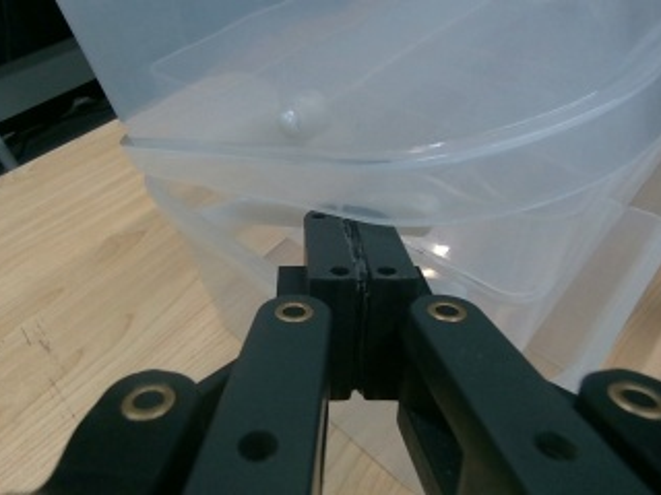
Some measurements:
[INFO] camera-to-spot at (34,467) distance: 0.21m
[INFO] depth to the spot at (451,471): 0.07m
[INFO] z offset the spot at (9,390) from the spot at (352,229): 0.13m
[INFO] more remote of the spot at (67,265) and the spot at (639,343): the spot at (67,265)
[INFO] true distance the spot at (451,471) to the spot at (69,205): 0.37m
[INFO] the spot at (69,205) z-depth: 0.35m
